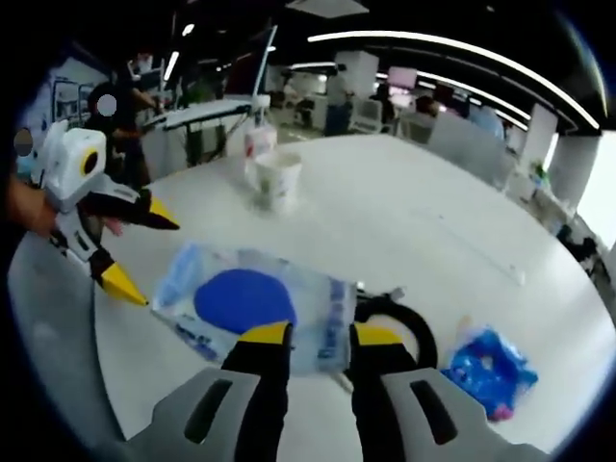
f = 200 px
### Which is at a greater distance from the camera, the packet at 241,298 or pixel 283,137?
Pixel 283,137

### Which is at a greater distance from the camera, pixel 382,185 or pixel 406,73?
Pixel 406,73

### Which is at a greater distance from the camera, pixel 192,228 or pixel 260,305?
Pixel 192,228

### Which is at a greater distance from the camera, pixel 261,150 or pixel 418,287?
Pixel 261,150

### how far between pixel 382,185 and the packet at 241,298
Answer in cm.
37.9 centimeters

